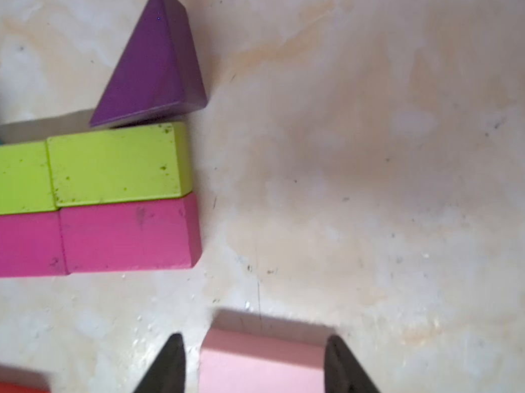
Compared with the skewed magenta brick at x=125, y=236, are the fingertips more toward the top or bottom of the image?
bottom
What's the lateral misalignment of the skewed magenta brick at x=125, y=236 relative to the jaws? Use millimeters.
54 mm to the left
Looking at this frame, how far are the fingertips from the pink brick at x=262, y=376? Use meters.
~0.058 m
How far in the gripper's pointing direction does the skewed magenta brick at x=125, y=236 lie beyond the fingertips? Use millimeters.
~56 mm
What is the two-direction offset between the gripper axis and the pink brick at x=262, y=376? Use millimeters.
6 mm to the right and 51 mm down
